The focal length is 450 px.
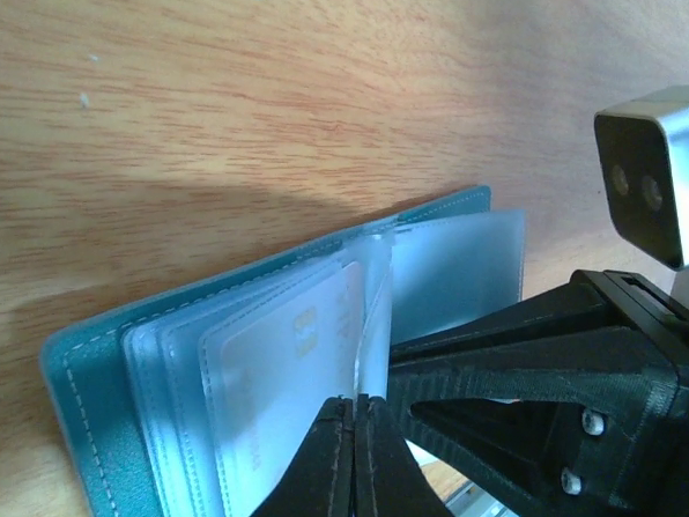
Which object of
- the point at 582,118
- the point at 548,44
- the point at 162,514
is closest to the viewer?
the point at 162,514

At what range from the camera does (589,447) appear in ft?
0.385

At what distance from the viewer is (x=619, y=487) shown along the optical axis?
0.115m

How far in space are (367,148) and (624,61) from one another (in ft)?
0.727

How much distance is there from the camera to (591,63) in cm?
22.9

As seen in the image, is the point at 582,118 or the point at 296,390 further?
the point at 582,118

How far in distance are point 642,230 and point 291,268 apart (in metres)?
0.101

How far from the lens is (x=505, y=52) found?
0.562ft

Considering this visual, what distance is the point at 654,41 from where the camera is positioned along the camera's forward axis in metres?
0.290

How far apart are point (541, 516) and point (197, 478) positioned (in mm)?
97

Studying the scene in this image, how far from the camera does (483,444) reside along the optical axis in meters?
0.141

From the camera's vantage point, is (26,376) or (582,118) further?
(582,118)

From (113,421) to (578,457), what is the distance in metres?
0.115

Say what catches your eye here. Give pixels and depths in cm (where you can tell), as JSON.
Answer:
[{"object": "pale credit card", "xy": [288, 354], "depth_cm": 11.5}, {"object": "upright clear sleeve", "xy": [375, 333]}]

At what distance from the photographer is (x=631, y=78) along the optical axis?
27.7 cm

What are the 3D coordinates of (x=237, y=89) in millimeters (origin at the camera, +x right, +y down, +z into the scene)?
(-24, -37, 100)

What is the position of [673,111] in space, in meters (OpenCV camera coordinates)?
(0.077, -0.034, 0.103)

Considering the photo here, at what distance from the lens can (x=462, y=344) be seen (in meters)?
0.141
